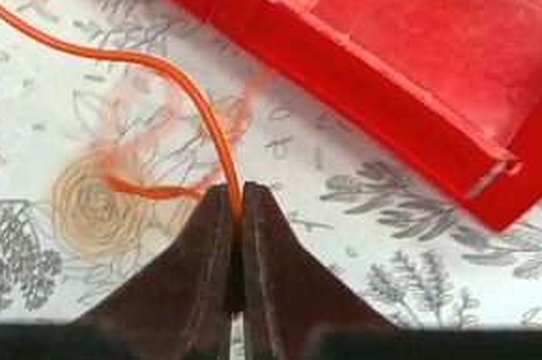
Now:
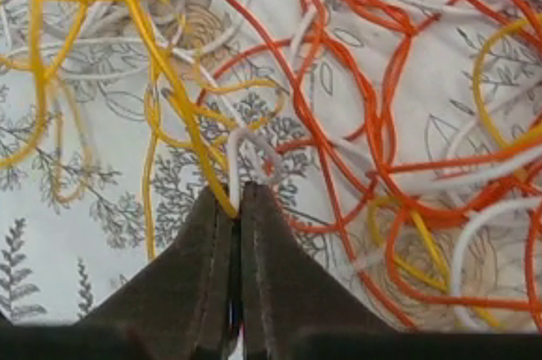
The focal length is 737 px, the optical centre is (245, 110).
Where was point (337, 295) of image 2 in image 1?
on the gripper
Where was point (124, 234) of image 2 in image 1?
out of view
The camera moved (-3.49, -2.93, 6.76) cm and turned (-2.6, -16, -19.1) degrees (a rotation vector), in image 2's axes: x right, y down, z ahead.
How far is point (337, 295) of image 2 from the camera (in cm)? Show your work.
In image 1: it moves with the camera, so can't triangulate
Estimated depth ≈ 9.0 cm
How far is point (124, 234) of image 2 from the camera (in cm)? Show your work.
In image 1: out of view, so can't triangulate
Estimated depth ≈ 24.7 cm
